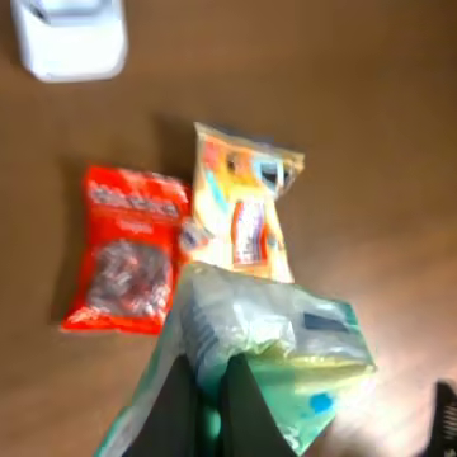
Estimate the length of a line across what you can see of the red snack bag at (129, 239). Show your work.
True size ≈ 16.5 cm
Opposite edges: (115, 329), (140, 171)
Size in pixels = √((140 - 115)² + (329 - 171)²) = 160 px
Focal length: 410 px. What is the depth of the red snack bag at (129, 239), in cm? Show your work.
Depth = focal length · true size / size in pixels = 410 · 16.5 / 160 = 42.3 cm
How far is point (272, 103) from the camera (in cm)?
55.0
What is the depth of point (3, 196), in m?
0.404
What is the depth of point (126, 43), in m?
0.474
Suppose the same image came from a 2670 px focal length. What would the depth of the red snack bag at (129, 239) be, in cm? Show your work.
Depth = focal length · true size / size in pixels = 2670 · 16.5 / 160 = 275.3 cm
